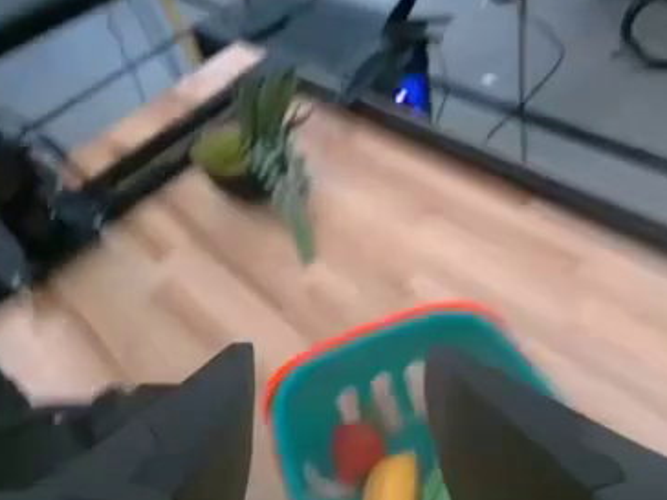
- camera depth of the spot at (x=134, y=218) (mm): 680
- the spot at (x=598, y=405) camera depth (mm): 439
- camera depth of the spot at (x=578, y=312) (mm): 494
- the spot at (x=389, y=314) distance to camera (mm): 526
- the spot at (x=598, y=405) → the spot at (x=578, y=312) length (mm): 83
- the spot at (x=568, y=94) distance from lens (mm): 2007
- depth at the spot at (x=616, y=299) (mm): 496
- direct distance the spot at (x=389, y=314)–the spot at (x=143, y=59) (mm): 2564
